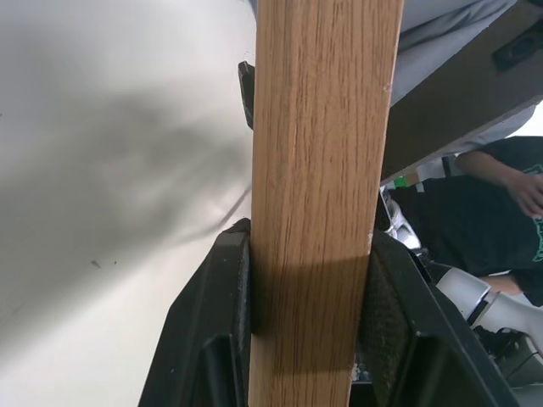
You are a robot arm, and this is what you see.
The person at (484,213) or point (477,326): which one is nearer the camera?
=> point (477,326)
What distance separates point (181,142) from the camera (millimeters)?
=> 289
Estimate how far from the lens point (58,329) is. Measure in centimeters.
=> 16.9
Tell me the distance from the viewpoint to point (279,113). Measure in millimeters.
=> 71
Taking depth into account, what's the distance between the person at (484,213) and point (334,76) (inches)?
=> 40.8
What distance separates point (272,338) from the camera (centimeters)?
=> 7.9
